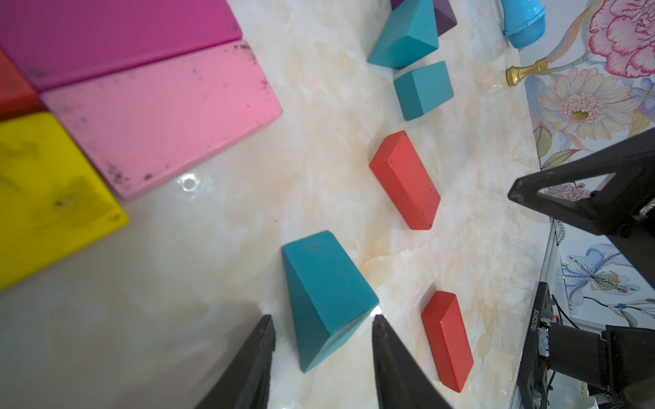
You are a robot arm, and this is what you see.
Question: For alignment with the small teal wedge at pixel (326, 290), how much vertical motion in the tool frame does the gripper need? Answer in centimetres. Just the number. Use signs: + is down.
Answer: -1.4

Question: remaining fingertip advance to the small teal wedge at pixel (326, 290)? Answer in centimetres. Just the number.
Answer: 0.6

